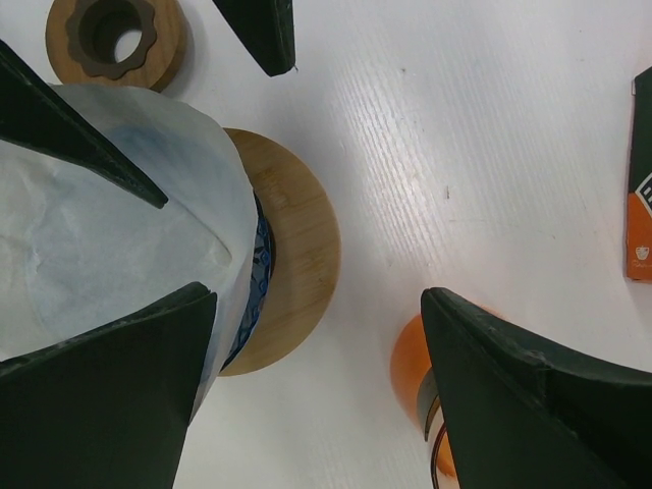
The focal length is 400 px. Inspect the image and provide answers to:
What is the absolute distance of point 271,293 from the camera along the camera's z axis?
188mm

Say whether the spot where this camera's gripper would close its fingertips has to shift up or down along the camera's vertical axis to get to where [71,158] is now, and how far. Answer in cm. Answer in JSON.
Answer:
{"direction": "up", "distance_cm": 4.0}

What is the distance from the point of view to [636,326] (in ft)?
0.84

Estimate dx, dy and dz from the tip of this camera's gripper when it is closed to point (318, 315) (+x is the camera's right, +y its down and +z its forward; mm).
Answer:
(0, 16, 36)

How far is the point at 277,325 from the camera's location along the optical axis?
188 millimetres

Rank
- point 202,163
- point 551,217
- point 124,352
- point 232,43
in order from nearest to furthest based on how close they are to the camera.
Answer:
point 124,352, point 202,163, point 551,217, point 232,43

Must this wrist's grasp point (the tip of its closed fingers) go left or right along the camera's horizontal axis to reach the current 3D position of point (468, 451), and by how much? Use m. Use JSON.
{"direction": "right", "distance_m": 0.040}

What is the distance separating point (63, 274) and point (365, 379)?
198 mm

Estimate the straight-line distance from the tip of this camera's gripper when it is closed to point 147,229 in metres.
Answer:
0.07

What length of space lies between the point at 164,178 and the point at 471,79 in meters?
0.22

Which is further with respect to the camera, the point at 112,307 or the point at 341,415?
the point at 341,415

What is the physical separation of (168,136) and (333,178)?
160 millimetres

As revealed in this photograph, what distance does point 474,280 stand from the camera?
26.7 cm

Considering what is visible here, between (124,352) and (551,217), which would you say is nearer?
(124,352)

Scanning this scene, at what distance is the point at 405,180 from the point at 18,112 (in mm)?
224

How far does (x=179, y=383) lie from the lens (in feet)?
0.38

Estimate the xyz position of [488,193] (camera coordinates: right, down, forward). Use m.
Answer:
(0.111, -0.032, 0.267)

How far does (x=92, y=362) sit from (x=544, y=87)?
0.30 metres

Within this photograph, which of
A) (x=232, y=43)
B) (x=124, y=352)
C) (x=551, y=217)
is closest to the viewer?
(x=124, y=352)

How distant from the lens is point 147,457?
0.310ft

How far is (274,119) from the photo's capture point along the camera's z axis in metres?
0.28

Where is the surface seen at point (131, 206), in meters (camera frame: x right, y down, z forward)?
(-0.073, -0.013, 0.152)

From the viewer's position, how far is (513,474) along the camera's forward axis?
8.0cm

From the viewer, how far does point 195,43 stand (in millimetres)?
291

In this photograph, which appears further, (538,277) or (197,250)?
(538,277)

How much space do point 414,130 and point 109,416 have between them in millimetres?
247

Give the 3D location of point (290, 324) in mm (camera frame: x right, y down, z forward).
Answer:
(-15, 39, 187)
